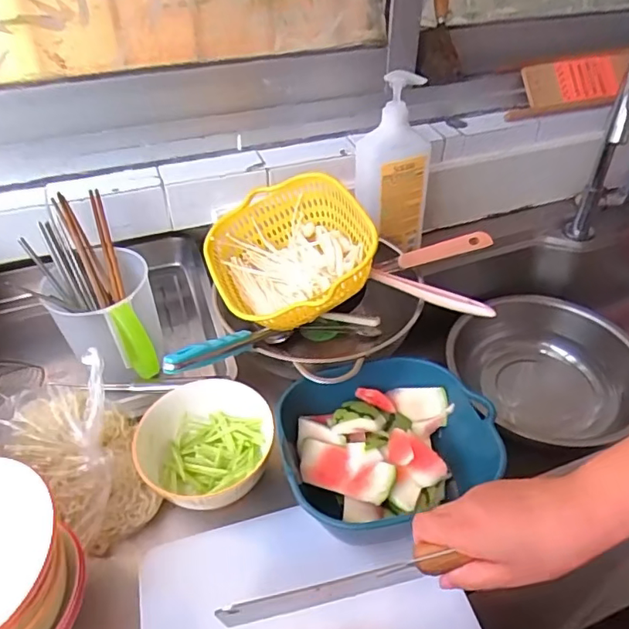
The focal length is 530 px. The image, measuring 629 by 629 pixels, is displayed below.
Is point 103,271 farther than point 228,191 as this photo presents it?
No

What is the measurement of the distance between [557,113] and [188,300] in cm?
73.0

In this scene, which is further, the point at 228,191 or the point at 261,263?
the point at 228,191

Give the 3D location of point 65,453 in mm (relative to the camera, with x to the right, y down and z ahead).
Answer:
(-250, 139, 532)

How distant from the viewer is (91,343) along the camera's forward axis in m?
0.643

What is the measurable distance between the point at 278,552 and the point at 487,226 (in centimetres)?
71.6

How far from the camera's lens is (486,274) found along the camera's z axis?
955mm

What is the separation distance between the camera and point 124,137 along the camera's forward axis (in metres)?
0.741

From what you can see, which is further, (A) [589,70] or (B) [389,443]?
(A) [589,70]

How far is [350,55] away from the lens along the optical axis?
0.807 metres

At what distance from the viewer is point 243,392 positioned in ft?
1.999

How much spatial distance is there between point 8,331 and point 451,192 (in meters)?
0.752

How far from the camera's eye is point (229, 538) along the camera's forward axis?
0.542 metres

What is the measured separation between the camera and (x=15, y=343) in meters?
0.818

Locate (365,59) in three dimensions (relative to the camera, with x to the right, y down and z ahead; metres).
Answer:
(0.079, -0.393, 0.820)

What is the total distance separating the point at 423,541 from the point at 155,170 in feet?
1.985

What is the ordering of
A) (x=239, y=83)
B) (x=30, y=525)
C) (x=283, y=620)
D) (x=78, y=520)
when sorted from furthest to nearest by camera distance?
1. (x=239, y=83)
2. (x=78, y=520)
3. (x=283, y=620)
4. (x=30, y=525)

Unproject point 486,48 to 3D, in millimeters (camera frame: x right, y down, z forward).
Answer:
(298, -461, 920)

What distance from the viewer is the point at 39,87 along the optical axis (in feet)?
2.187

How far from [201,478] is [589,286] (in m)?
0.830

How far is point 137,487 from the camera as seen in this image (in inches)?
21.98

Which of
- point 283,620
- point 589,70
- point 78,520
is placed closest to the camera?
point 283,620

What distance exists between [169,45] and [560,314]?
77.4 cm
